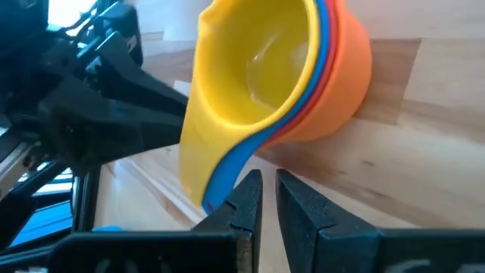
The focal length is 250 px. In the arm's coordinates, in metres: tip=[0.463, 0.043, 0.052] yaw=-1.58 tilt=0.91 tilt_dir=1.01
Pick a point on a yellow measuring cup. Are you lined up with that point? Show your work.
Yellow measuring cup: pixel (258, 42)
Where the gripper would land if lowered straight down: (333, 172)
Gap right in the image ≈ -0.021 m
Gap up in the image ≈ 0.074 m
Image right, in the arm's axes = (cos(yaw), sin(yaw)) = (cos(-1.58), sin(-1.58)) = (-0.009, -1.000)
Image up, in the arm's axes = (-sin(yaw), cos(yaw)) = (1.000, -0.009)
Move = gap right * image right + gap up * image up = -0.021 * (-0.009, -1.000) + 0.074 * (1.000, -0.009) = (0.074, 0.020) m
New position = tip + move = (0.463, 0.043) + (0.074, 0.020) = (0.537, 0.063) m
Distance to move = sqrt(0.074^2 + 0.020^2) = 0.077 m
Lined up (within 0.02 m)? 0.077 >= 0.02, so no
